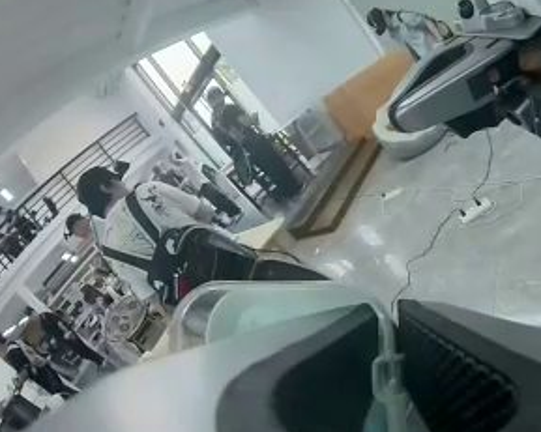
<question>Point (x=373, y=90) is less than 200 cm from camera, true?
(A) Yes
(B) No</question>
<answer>B</answer>
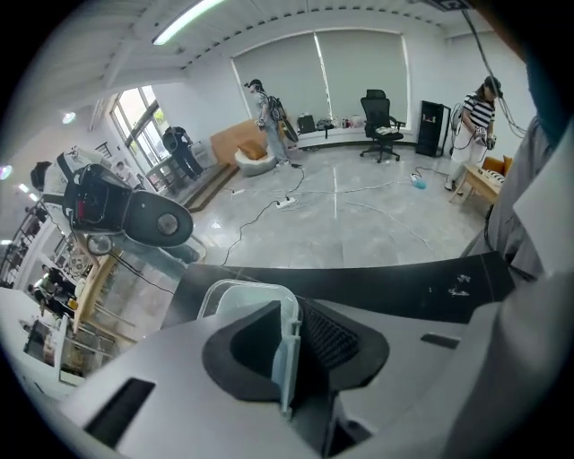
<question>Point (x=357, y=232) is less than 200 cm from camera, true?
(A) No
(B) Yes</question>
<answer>B</answer>
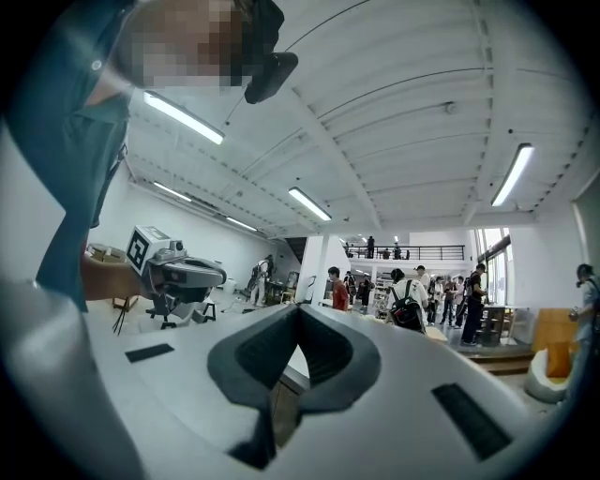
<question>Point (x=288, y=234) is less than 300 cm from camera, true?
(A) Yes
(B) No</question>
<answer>B</answer>
